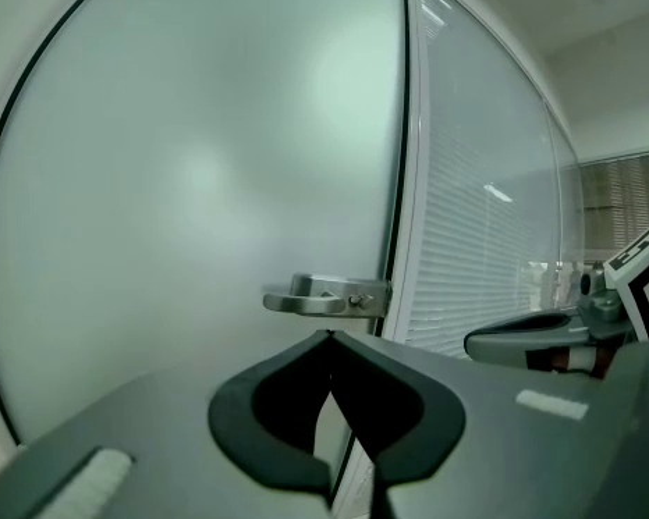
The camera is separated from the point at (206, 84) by 25 cm.
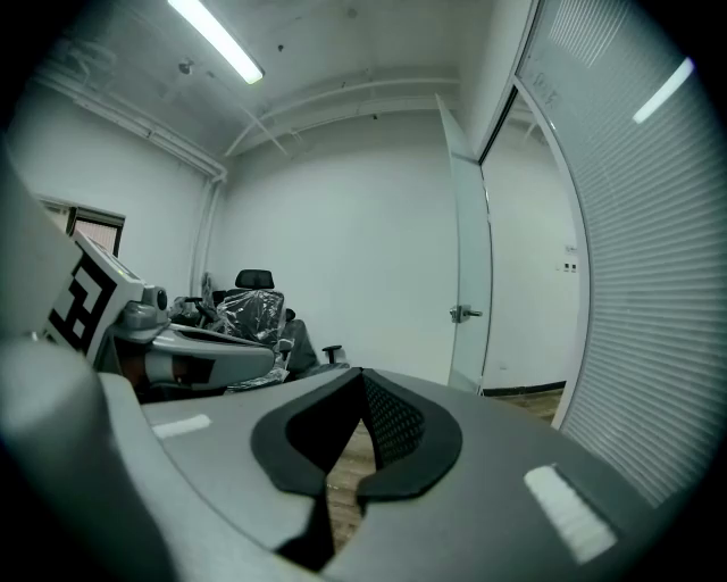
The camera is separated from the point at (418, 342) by 151 cm.
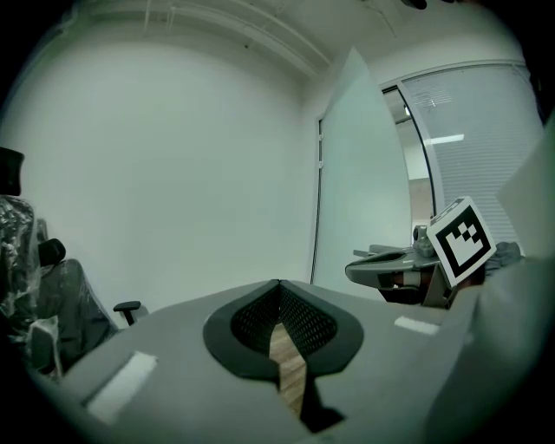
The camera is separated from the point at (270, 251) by 107 cm.
